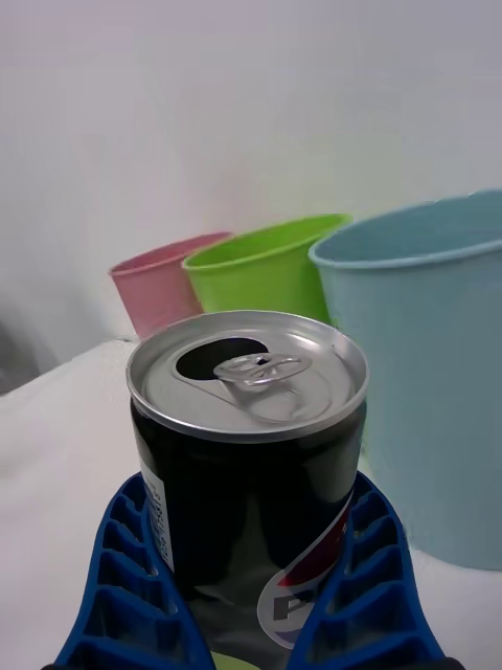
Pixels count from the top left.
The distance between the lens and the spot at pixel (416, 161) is 38.6 centimeters.
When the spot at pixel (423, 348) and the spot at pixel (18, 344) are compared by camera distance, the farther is the spot at pixel (18, 344).
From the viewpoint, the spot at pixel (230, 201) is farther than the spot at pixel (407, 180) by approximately 16.8 centimeters.
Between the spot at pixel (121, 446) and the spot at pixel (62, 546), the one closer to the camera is the spot at pixel (62, 546).
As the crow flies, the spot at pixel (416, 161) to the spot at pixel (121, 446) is 48.5 centimeters.
